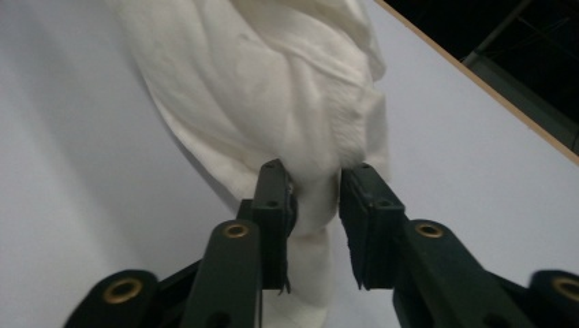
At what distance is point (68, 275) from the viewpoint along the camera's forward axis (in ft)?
0.351

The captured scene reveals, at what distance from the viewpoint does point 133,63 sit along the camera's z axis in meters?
0.175

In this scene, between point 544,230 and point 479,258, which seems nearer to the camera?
point 479,258

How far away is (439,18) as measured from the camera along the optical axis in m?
1.450

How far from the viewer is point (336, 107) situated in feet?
0.304

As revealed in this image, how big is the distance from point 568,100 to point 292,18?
6.075 ft

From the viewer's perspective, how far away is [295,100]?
0.093 meters

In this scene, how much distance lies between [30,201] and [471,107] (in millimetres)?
373

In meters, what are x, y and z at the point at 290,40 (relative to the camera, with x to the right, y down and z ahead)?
(0.000, -0.040, 0.096)

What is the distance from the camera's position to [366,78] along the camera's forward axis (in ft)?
0.315

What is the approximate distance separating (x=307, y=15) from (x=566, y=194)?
331 millimetres

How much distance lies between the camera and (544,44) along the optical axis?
131.9 cm

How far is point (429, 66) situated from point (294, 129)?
31.9 centimetres

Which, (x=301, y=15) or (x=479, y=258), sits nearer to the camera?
(x=301, y=15)

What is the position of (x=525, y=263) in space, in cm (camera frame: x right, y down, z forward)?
(16.2, 6.8, 20.1)

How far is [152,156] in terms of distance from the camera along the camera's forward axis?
0.147 metres

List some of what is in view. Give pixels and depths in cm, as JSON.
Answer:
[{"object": "cloth", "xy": [273, 88], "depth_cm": 9.4}]

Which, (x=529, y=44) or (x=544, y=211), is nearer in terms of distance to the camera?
(x=544, y=211)
